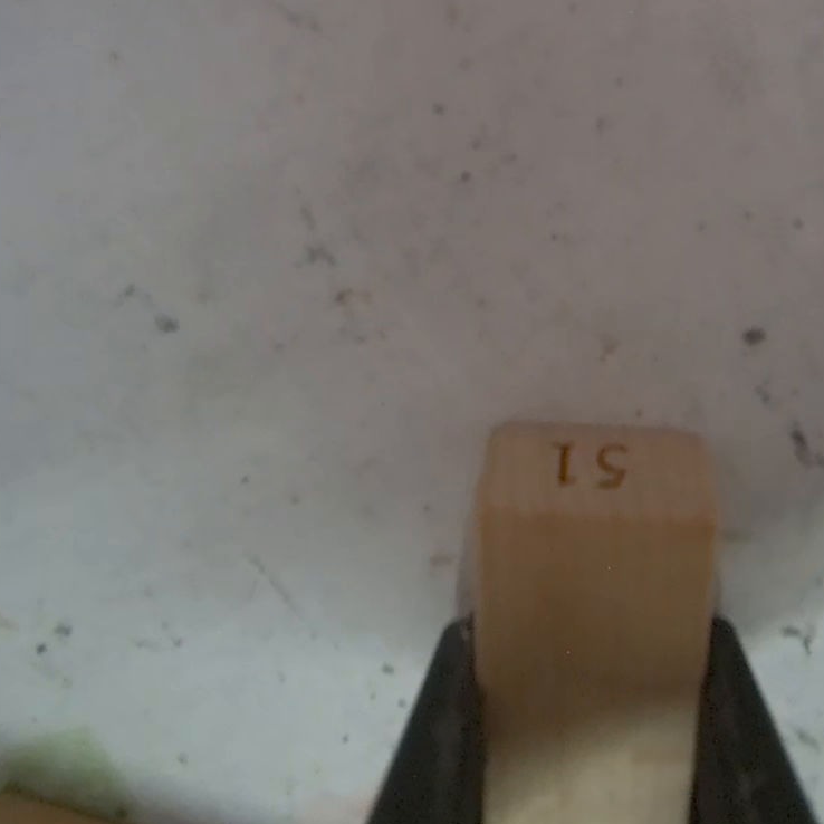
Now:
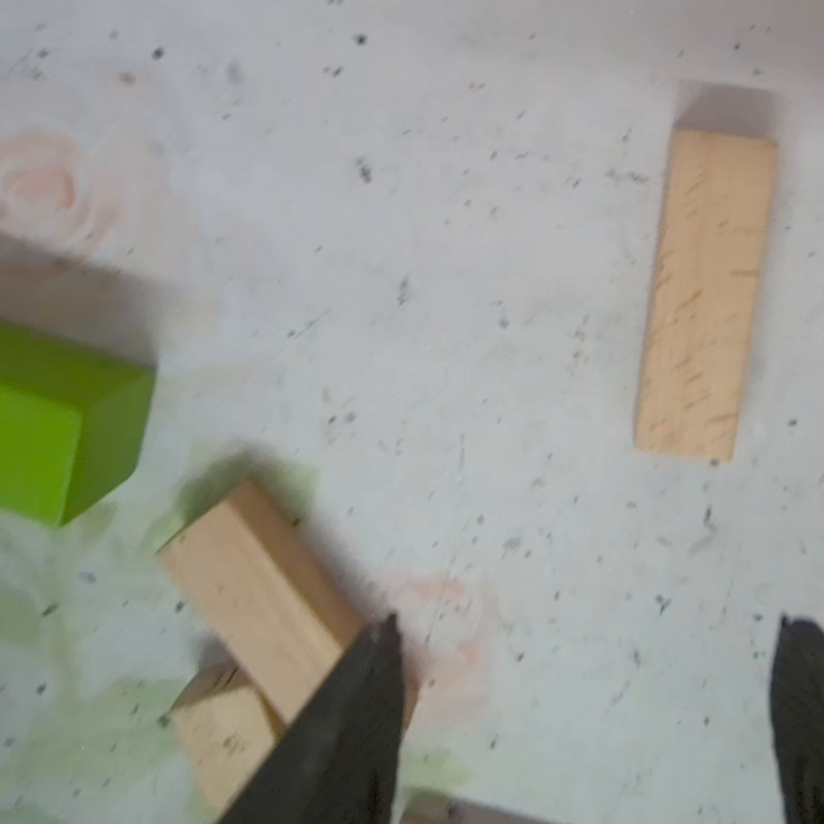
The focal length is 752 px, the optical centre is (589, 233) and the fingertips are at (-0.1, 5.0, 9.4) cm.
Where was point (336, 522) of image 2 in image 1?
[174, 783]
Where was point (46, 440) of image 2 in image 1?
out of view
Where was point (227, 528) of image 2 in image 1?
out of view
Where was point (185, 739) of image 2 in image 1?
out of view
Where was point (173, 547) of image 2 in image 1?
out of view
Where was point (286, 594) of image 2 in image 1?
out of view
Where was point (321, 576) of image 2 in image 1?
out of view
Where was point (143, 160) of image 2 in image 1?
out of view
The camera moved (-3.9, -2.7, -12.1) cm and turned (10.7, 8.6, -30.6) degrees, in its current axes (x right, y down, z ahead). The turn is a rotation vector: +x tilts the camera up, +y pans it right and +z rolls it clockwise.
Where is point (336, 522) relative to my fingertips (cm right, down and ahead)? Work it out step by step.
Match in image 1: (174, 783)
Lens distortion: small
Corrected for the turn = (174, 783) rotated by (-10.7, -8.6, 30.6) degrees = (-414, 695)
Parallax in x = -414 − 336 = -750 px
Pixels from centre = -414 − 589 = -1003 px
Depth = (focal length × move right − pixels from centre × move ahead) ÷ parallax = (752 × (-3.9) − (-1003) × (-12.1)) ÷ (-750) = (-2932.8 − 12136.3) ÷ (-750) = -15069.1 ÷ (-750) = 20.1 cm
Right of the camera ≈ -6.7 cm
Down from the camera ≈ 7.2 cm
Offset = (right, down, depth) − fingertips = (-6.7, 7.2, 20.1) − (-0.1, 5.0, 9.4) = (-6.6, 2.2, 10.7) cm
Would closing now pinch that exact spot? no
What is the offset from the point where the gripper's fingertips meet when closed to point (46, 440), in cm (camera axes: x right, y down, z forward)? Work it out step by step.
Match in image 1: out of view, so can't triangulate
Depth by eye ≈ 17.1 cm
Right of the camera ≈ -12.3 cm
Down from the camera ≈ 4.4 cm
Offset = (right, down, depth) − fingertips = (-12.3, 4.4, 17.1) − (-0.1, 5.0, 9.4) = (-12.2, -0.6, 7.7) cm
Would closing now pinch that exact spot? no
